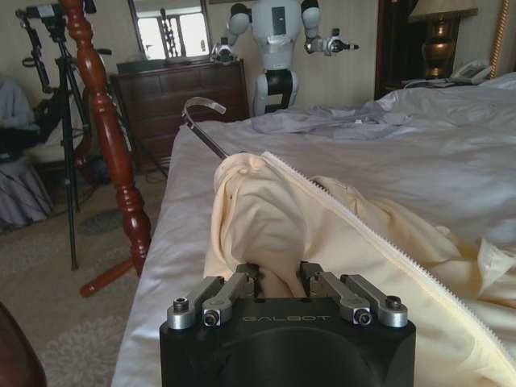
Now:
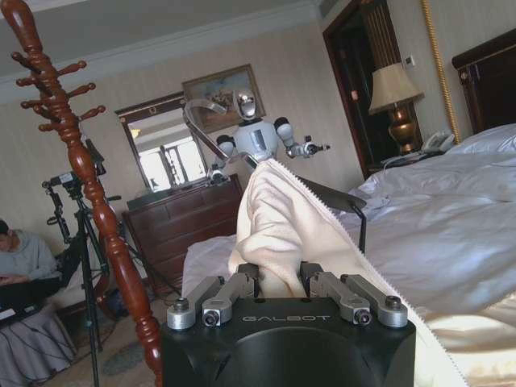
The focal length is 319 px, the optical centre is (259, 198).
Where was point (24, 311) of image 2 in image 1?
[0, 157]
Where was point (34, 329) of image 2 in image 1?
[9, 177]
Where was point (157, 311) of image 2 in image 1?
[139, 185]
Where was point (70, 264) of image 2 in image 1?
[50, 120]
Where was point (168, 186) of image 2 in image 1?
[165, 57]
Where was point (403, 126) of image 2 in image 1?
[439, 46]
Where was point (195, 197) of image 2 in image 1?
[193, 76]
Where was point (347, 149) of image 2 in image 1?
[367, 61]
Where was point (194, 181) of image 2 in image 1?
[195, 57]
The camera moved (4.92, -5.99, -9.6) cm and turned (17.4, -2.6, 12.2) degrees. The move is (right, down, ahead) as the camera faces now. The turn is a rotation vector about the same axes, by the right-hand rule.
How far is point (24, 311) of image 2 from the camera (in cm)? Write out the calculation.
In image 1: (0, 157)
Lens distortion: small
Without the rotation = (0, 157) rotated by (-17.4, 2.6, -12.2) degrees = (23, 308)
Disparity in y = 308 − 311 = -3 px, too small to triangulate
Depth by eye ≈ 220.2 cm
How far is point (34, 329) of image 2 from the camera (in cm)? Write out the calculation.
In image 1: (9, 177)
Lens distortion: small
Without the rotation = (9, 177) rotated by (-17.4, 2.6, -12.2) degrees = (31, 327)
Disparity in x = 31 − 34 = -3 px, too small to triangulate
Depth by eye ≈ 214.6 cm
